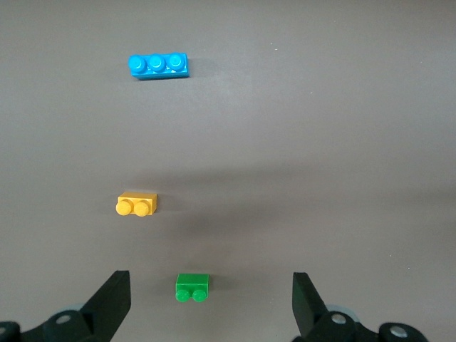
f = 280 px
Using top-left origin pixel coordinates, which of the block at (x=172, y=65) or the green two-stud brick at (x=190, y=285) has the minimum vertical coordinate?
[1] the block
[2] the green two-stud brick
1
If the image gets a direction arrow showing which way the gripper must move to reach the green two-stud brick at (x=190, y=285), does it point right or left?
[1] left
[2] right
1
Seen from the wrist camera, if a straight sideways move brings the gripper against the green two-stud brick at (x=190, y=285), which side of the green two-stud brick at (x=190, y=285), left or right, stays untouched?
[1] right
[2] left
2
Is nudging the block at (x=172, y=65) to the right in the camera frame the way to close the gap between it and the gripper?
[1] no
[2] yes
2
